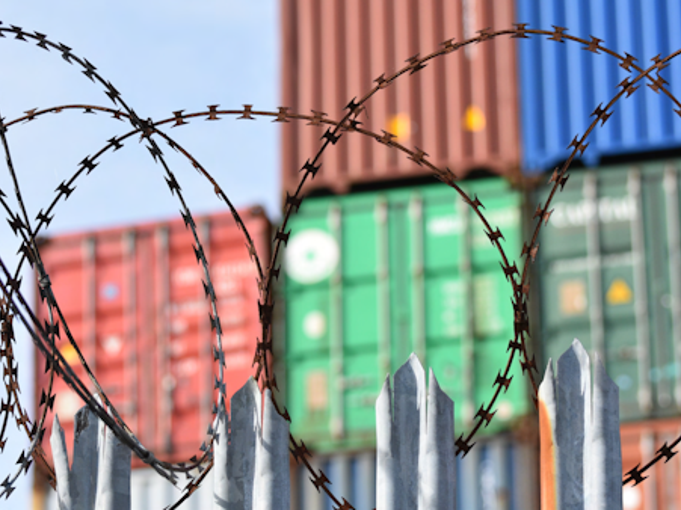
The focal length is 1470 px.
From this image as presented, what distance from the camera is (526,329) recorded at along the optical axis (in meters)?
6.52

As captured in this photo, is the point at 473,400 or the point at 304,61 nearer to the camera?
the point at 473,400

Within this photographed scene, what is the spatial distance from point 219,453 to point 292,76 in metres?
29.2

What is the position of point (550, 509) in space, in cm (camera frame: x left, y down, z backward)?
(-89, 108, -622)

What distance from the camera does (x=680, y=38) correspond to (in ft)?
103

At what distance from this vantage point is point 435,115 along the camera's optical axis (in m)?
33.3

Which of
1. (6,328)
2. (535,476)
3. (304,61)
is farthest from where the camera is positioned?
(304,61)

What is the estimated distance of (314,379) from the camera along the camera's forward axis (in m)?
31.0

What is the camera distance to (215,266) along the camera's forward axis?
32.2 meters

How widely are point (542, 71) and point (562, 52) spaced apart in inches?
24.1

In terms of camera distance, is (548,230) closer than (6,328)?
No

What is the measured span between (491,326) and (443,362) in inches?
48.7

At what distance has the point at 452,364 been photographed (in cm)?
3000

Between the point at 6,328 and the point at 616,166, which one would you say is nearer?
the point at 6,328

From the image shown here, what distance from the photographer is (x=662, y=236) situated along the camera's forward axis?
95.8 ft

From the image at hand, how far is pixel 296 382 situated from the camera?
1227 inches

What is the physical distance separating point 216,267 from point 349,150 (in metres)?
4.07

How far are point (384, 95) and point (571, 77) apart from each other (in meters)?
4.51

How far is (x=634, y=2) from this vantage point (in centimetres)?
3213

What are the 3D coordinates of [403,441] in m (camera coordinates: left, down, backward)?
(-0.27, 0.80, -6.34)

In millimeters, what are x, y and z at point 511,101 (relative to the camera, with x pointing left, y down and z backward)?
(-3768, -3385, -32506)

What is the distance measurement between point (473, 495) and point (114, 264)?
10.4 metres

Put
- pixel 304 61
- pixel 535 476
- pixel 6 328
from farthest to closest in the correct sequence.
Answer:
1. pixel 304 61
2. pixel 535 476
3. pixel 6 328
